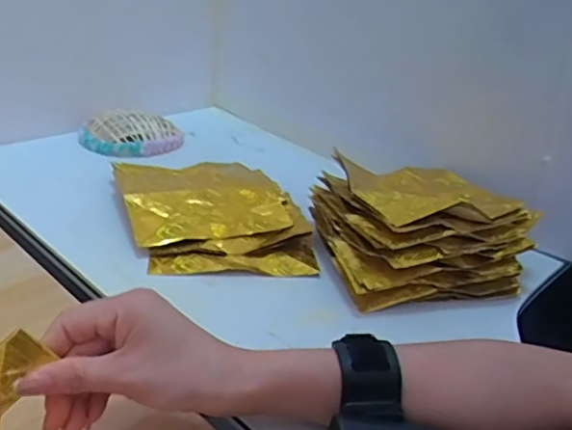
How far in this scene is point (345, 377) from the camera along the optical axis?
1.085 feet

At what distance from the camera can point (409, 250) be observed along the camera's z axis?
1.535ft

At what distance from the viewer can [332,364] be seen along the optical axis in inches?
13.14

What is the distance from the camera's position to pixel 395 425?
12.35 inches

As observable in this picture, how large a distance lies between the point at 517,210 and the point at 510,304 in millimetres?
85

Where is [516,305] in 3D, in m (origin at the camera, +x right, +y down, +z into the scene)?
(0.202, 0.079, 0.506)

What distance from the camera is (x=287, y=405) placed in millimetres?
327

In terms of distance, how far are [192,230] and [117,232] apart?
0.069 metres

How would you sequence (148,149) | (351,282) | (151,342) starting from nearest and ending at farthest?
(151,342)
(351,282)
(148,149)

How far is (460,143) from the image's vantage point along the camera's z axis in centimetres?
82.6

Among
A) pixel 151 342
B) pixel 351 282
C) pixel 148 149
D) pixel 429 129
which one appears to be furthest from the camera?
pixel 429 129

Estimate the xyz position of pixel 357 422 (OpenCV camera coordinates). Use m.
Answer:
(0.038, 0.110, 0.306)

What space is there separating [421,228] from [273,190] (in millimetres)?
185

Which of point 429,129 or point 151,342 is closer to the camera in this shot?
point 151,342

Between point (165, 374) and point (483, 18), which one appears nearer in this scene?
point (165, 374)

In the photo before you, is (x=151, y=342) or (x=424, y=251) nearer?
(x=151, y=342)

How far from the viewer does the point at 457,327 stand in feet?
1.592

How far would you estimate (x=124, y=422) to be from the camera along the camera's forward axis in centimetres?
35.0

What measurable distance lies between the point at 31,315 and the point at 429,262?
0.316 meters

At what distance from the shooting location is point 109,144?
695 mm

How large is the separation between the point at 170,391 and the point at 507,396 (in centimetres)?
19.5

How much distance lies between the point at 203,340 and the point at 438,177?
373 mm

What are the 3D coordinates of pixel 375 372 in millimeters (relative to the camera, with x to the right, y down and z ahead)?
(51, 91, 332)
